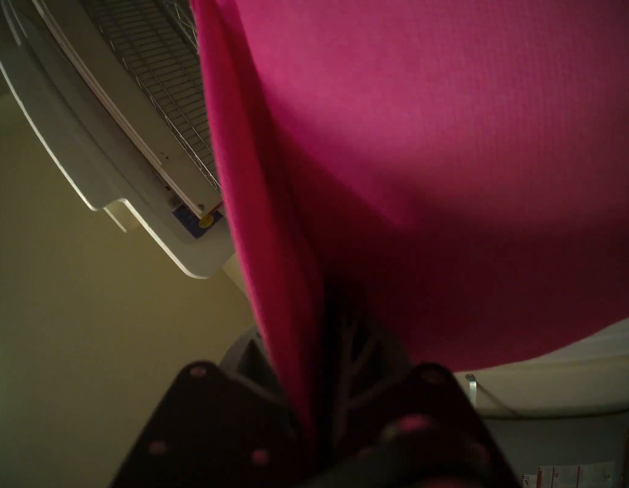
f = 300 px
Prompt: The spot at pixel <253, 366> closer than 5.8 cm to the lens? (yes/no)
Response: No

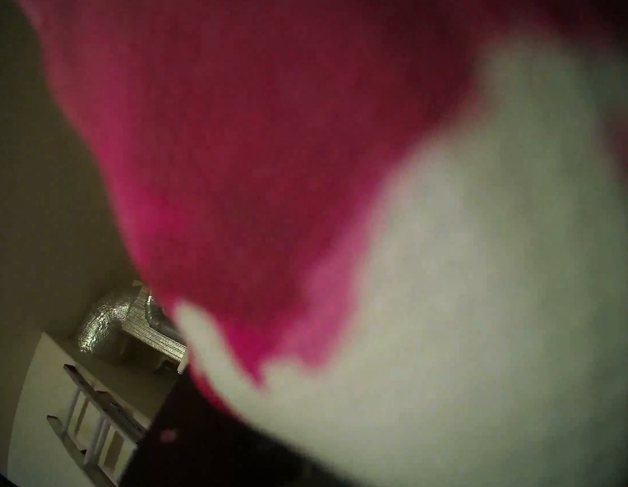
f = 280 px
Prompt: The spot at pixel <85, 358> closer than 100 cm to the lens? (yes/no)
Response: No

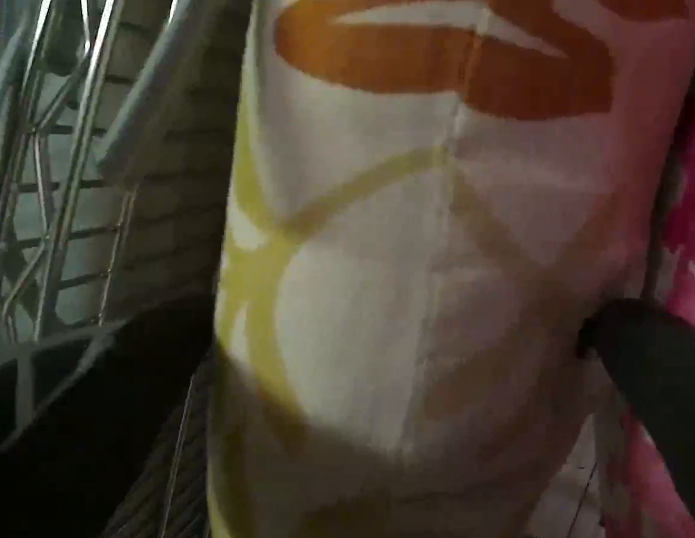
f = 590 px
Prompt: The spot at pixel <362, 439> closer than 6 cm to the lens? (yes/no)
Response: No

